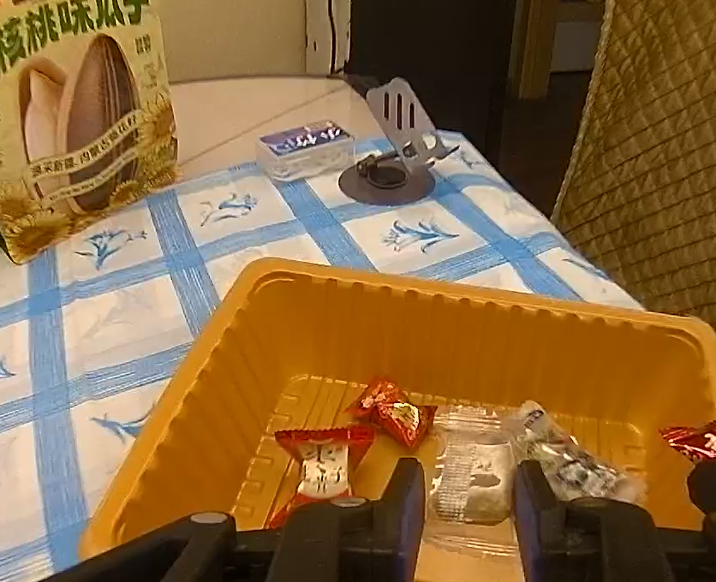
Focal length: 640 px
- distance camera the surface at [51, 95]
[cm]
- Its depth is about 45.7 cm.
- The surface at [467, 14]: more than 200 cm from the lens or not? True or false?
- false
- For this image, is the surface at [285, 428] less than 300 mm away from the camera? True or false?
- false
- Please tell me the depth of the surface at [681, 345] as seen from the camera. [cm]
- 31.8 cm from the camera.
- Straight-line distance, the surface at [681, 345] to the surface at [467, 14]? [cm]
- It's about 79.8 cm.
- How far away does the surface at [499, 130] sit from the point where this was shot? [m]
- It's 1.106 m away.
